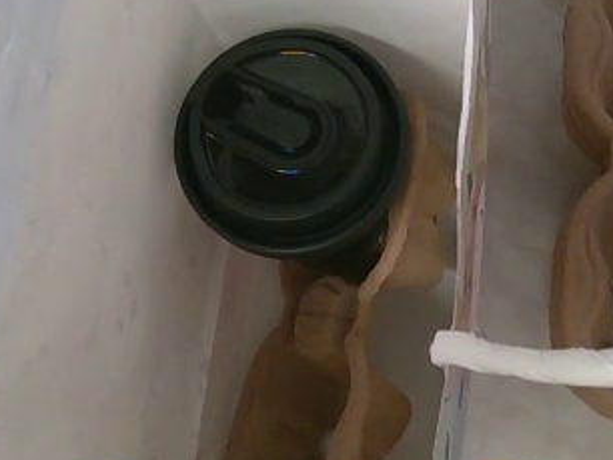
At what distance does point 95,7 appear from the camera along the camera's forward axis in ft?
0.78

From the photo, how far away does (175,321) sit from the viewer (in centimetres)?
32.6

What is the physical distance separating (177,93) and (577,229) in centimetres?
17.1

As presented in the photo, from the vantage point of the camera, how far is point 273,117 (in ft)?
0.93

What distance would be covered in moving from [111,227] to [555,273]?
0.616 ft

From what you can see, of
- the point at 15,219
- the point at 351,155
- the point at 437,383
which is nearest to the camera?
the point at 15,219

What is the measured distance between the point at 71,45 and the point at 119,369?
0.377 ft

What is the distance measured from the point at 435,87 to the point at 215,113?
115 mm

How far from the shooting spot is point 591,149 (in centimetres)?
34.9

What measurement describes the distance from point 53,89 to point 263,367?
200 mm

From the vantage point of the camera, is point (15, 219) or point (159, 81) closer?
point (15, 219)

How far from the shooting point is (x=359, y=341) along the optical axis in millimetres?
326

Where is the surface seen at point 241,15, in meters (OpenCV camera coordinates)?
(-0.026, -0.086, 0.311)

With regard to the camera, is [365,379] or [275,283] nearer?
[365,379]

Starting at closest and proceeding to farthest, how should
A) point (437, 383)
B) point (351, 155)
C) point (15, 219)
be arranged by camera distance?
point (15, 219) < point (351, 155) < point (437, 383)

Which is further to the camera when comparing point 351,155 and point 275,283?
point 275,283

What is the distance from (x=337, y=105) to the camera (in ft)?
0.94

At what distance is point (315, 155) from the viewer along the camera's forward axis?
0.920 feet

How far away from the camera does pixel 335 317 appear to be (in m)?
0.34

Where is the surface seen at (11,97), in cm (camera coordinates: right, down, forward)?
(-7.7, -3.5, 20.4)

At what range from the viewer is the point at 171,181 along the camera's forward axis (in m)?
0.31

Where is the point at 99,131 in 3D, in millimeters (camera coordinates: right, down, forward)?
(-66, -32, 251)

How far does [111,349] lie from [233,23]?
0.455ft
